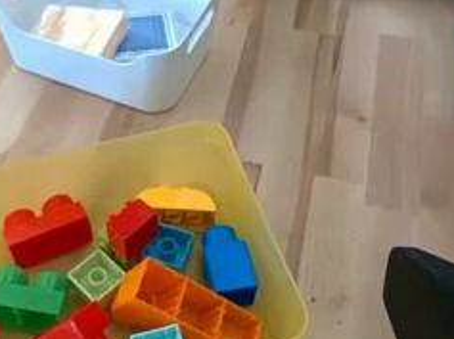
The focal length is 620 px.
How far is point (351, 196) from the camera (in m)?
0.516
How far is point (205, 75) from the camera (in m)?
0.611
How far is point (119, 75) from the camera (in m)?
0.554
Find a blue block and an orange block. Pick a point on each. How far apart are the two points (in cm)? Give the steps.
Blue block: pixel (232, 280), depth ≈ 43.4 cm
Orange block: pixel (163, 299), depth ≈ 41.5 cm
Gap across the image ≈ 5.0 cm
Depth gap = 43.4 - 41.5 = 1.9 cm
Straight-line distance = √(gap across the image² + depth gap²) = √(5.0² + 1.9²) = 5.3 cm
